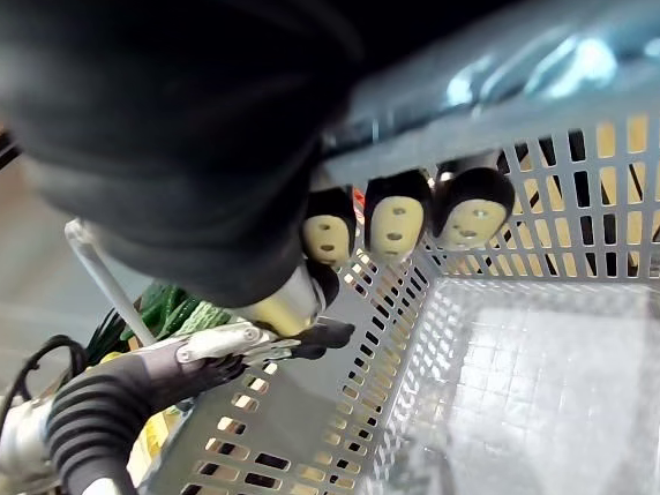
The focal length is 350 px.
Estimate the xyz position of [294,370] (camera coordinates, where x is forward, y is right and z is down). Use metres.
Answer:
(0.225, -0.023, 0.082)

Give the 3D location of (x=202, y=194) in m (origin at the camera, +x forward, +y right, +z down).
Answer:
(0.059, -0.022, -0.009)

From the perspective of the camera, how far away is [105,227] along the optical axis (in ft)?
0.22

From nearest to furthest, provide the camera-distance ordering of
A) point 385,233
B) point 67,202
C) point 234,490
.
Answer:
point 67,202 < point 385,233 < point 234,490

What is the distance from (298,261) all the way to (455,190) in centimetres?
4.5

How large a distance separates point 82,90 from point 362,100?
4.1 cm

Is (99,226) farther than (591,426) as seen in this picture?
No

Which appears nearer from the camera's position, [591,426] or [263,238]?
[263,238]

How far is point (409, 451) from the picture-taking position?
0.947 feet

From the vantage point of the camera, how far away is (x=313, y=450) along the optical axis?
9.43 inches

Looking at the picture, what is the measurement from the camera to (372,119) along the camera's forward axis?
6.4 cm

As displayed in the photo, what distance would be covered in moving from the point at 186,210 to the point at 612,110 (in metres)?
0.07

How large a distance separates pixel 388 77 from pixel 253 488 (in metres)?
0.23

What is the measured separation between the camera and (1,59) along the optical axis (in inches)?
1.70

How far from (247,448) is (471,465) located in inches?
7.17

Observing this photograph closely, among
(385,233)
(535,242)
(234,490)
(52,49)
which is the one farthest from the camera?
(535,242)

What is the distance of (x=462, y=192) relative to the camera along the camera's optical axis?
0.298 ft

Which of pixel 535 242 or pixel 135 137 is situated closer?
pixel 135 137

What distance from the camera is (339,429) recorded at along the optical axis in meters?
0.26

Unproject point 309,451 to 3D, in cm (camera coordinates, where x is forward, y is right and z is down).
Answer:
(23.8, -1.4, 14.6)

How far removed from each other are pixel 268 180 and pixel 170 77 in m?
0.02

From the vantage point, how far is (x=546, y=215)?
0.852ft

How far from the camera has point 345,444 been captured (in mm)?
265
